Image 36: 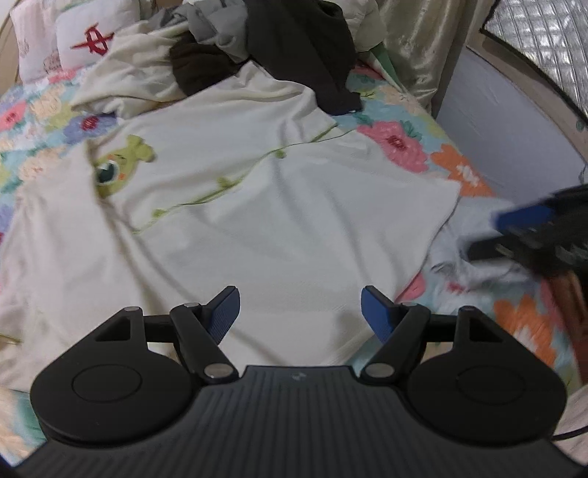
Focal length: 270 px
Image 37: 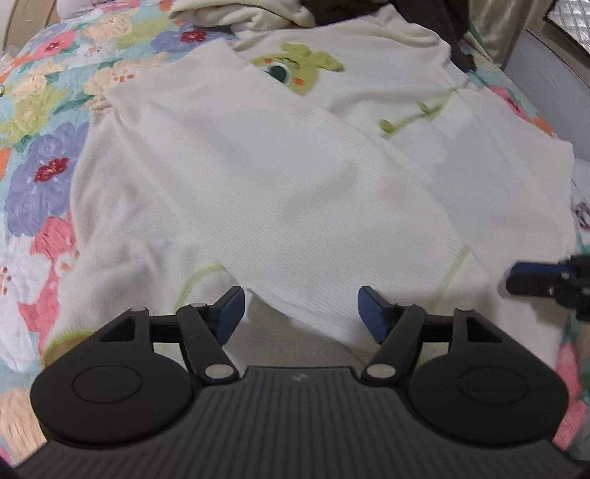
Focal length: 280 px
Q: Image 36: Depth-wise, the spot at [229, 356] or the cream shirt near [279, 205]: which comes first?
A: spot at [229, 356]
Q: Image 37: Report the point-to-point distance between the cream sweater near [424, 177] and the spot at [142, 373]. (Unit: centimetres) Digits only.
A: 24
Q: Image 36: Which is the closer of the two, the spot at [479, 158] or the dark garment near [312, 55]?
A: dark garment near [312, 55]
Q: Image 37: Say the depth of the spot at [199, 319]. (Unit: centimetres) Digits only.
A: 9
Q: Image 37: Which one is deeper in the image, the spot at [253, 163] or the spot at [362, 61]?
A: spot at [362, 61]
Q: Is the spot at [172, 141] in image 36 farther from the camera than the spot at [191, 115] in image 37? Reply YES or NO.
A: YES
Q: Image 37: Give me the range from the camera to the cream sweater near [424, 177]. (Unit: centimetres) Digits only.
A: 22
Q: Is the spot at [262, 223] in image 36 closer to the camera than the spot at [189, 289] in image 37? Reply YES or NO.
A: NO
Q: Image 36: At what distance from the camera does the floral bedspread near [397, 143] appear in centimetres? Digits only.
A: 52
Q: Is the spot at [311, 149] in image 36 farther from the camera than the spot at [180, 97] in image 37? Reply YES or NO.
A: YES
